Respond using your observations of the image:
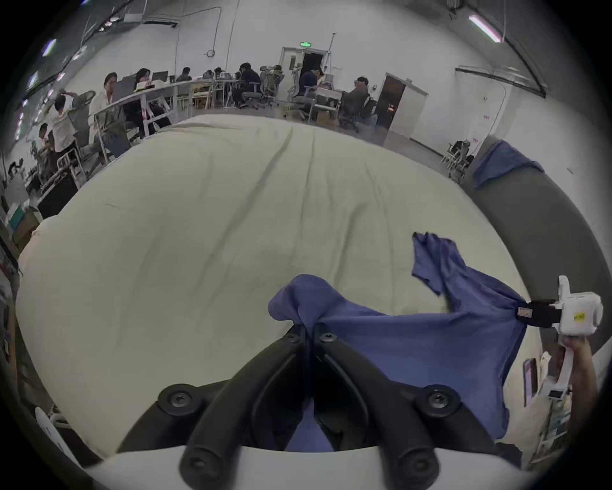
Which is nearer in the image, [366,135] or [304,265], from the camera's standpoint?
[304,265]

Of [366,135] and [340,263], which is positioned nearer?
[340,263]

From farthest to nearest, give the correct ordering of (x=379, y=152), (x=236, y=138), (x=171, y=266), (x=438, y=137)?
(x=438, y=137) > (x=379, y=152) > (x=236, y=138) > (x=171, y=266)

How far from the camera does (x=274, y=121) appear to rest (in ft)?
2.86

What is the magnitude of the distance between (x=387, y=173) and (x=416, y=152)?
202.90 inches

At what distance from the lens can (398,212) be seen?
47.3 cm

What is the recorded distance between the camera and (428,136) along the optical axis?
5.26m

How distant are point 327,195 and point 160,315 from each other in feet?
1.40

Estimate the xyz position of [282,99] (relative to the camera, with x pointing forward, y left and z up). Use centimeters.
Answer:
(393.0, 64.7, 404.2)

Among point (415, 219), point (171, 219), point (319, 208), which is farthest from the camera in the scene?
point (415, 219)

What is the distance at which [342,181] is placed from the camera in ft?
1.68

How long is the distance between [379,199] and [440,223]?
0.26 m

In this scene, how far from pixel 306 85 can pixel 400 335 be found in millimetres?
3943

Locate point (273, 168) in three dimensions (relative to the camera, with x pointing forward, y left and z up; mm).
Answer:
(479, 93, 217)

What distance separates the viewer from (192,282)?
233mm

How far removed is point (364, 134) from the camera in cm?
359.3

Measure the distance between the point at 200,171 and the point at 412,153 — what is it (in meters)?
5.20

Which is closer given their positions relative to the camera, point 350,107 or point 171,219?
point 171,219

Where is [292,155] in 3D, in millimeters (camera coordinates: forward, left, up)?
(563, 46, 305)

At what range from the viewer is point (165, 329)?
0.18 metres

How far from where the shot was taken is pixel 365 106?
305.0 cm

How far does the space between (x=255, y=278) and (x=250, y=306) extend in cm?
4.6

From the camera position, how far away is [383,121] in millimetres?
5359
